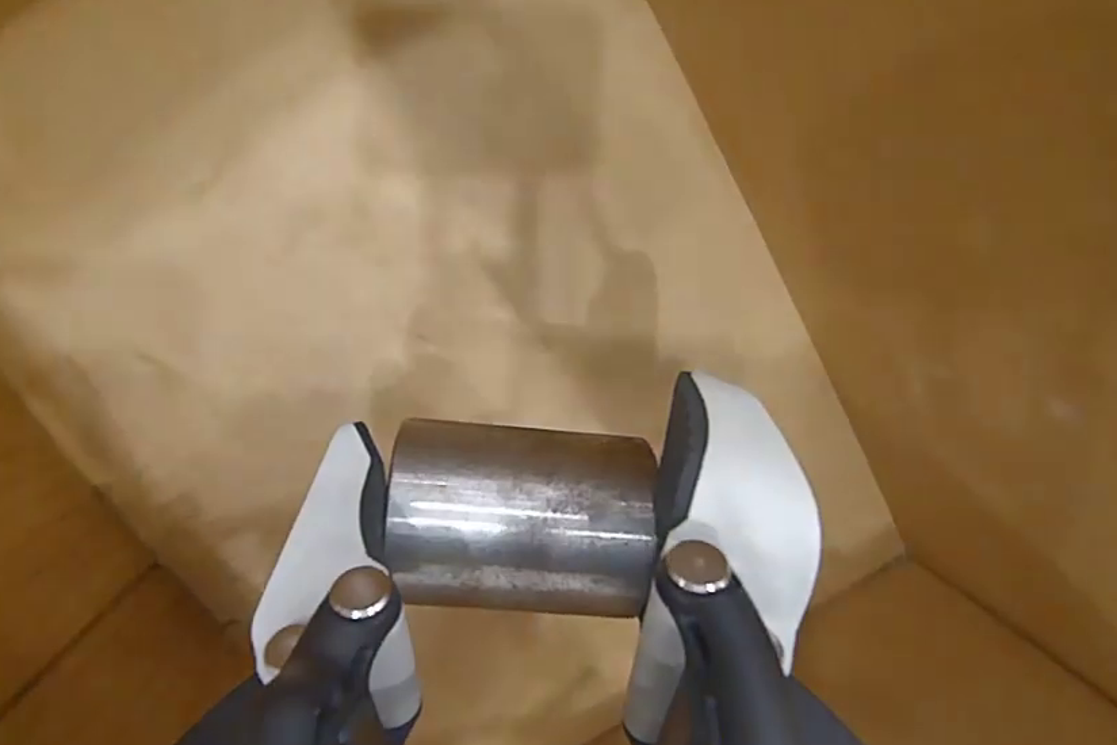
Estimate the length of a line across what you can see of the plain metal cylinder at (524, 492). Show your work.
Actual span ≈ 3.1 cm
Edge pixels: (515, 609), (530, 428)
Apparent span = √((530 − 515)² + (609 − 428)²) = 182 px
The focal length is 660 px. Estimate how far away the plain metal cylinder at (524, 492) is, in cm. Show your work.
Distance from the camera = focal length × actual span / apparent span = 660 × 3.1 / 182 = 11.2 cm
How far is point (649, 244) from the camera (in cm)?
20.1
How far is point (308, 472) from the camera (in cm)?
21.0
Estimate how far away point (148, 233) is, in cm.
18.9
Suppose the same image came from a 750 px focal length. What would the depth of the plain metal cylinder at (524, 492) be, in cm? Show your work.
Distance from the camera = focal length × actual span / apparent span = 750 × 3.1 / 182 = 12.8 cm
